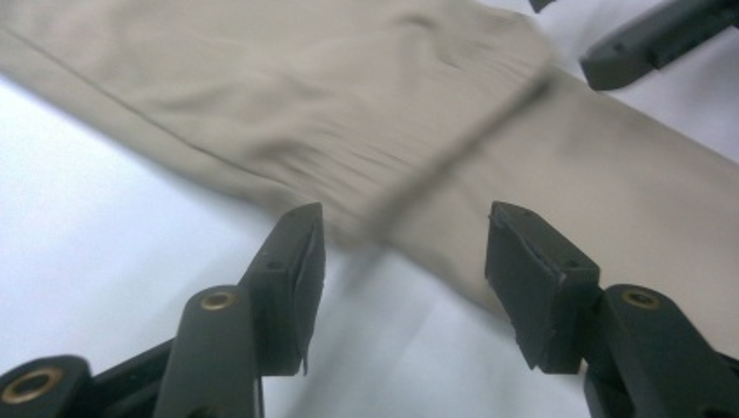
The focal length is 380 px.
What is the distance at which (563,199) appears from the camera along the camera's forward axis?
0.147m

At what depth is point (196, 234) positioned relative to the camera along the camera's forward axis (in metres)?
0.135

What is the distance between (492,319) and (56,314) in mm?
138

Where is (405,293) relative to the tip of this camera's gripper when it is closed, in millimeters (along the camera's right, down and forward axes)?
(1, 18, 2)

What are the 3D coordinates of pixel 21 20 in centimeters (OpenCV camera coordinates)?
(-16.9, -9.2, 18.4)

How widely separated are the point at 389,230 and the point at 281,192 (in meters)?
0.039

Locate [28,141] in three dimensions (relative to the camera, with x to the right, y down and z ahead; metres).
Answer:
(-0.136, -0.027, 0.150)

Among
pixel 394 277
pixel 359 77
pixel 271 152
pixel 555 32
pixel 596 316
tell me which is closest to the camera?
pixel 596 316

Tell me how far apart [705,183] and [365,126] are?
14.6cm

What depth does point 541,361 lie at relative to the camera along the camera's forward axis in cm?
6.9

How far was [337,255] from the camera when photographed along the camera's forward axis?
120mm

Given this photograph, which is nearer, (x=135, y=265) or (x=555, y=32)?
(x=135, y=265)

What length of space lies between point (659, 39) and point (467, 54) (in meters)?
0.075

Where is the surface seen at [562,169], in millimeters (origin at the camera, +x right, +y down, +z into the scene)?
(80, -17, 158)

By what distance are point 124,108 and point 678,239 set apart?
0.742ft

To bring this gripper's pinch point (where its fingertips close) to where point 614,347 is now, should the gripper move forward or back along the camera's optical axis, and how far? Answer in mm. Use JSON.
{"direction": "back", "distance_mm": 55}

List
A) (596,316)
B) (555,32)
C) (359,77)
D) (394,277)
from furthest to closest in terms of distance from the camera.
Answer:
1. (555,32)
2. (359,77)
3. (394,277)
4. (596,316)

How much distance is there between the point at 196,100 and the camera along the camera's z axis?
161 millimetres

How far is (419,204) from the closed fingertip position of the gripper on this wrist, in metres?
0.023

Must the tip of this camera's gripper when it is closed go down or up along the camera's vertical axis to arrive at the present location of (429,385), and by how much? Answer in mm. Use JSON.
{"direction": "down", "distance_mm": 47}

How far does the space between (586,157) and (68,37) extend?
0.804 feet

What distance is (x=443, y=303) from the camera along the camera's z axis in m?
0.120

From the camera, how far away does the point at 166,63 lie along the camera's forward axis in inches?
6.80

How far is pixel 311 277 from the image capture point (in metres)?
0.082

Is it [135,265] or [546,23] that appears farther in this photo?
[546,23]

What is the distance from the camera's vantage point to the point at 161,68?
171 mm

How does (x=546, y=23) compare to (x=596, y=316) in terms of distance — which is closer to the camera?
(x=596, y=316)
